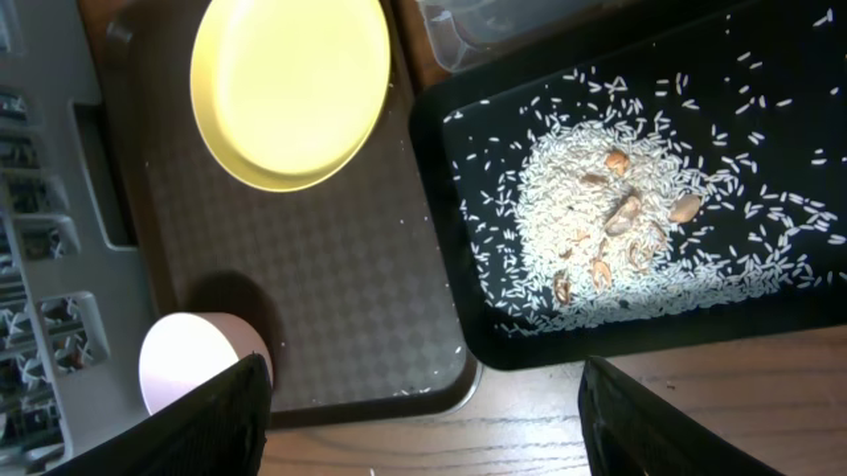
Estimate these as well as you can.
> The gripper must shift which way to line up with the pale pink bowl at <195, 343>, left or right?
Left
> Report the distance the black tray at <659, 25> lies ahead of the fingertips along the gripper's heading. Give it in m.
0.212 meters
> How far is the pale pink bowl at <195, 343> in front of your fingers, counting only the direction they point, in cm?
24.0 centimeters
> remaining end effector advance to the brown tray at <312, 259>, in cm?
24.2 centimeters
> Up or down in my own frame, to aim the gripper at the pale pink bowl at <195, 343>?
Down
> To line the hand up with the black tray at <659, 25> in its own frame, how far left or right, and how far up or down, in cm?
14.2 centimeters right / 8.0 centimeters up
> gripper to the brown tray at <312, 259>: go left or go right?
Left
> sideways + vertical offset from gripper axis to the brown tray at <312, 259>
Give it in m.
0.089 meters left / 0.094 meters down
